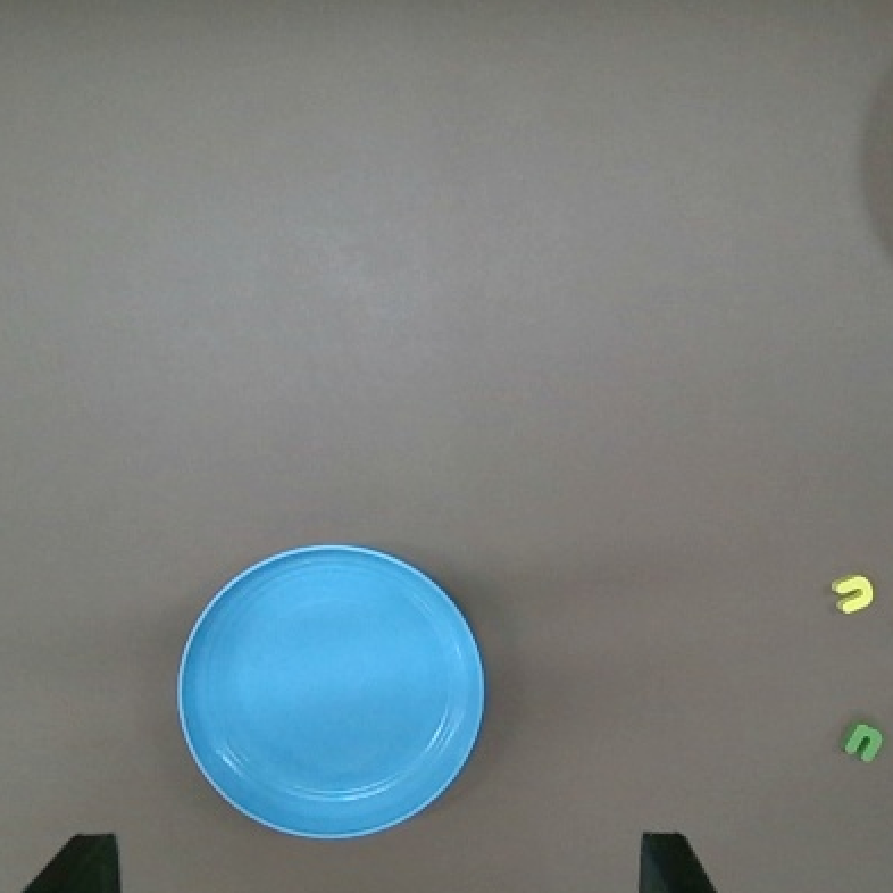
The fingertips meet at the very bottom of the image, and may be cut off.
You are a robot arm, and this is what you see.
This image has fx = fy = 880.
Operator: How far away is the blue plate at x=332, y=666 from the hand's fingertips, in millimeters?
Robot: 431 millimeters
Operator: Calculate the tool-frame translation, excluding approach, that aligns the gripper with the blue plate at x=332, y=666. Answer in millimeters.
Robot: left by 61 millimeters, down by 74 millimeters
